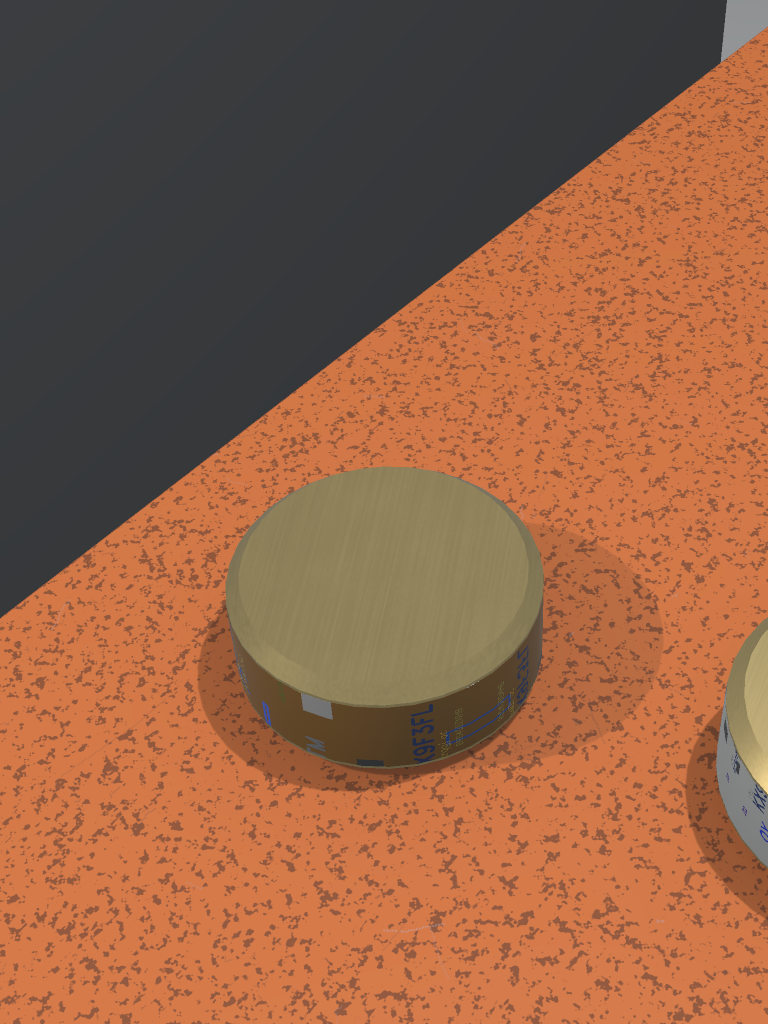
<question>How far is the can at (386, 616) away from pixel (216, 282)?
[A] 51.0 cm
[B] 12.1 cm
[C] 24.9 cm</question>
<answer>[A]</answer>
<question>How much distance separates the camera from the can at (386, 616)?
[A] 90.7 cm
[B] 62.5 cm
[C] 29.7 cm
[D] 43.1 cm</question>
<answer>[D]</answer>
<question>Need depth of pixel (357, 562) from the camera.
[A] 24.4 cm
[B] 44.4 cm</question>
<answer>[B]</answer>
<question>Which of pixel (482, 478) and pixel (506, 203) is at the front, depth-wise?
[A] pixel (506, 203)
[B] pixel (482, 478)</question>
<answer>[B]</answer>
